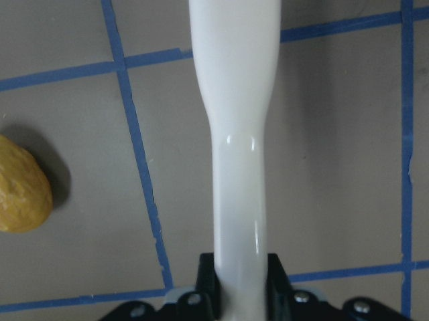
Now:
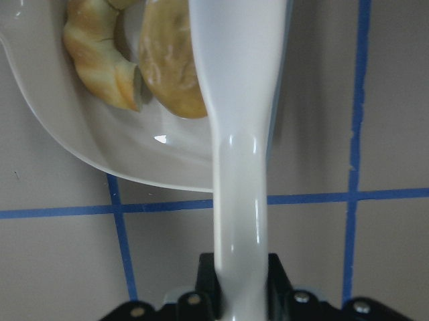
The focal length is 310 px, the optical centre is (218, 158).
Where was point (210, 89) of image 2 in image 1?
moved
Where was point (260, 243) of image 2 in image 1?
moved
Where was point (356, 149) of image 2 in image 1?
[164, 252]
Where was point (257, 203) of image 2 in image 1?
moved
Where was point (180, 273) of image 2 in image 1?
out of view
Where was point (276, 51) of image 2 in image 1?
moved
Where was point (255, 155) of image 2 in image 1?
moved
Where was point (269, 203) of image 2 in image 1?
[100, 301]
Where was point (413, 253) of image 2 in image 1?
out of view
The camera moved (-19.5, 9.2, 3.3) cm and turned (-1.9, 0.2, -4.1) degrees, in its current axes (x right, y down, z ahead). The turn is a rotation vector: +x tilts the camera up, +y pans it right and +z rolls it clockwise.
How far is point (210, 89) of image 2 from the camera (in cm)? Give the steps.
In image 1: it moved, so can't triangulate
Depth ~ 11.4 cm
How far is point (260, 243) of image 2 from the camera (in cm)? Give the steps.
In image 1: it moved, so can't triangulate
Depth ~ 11.3 cm
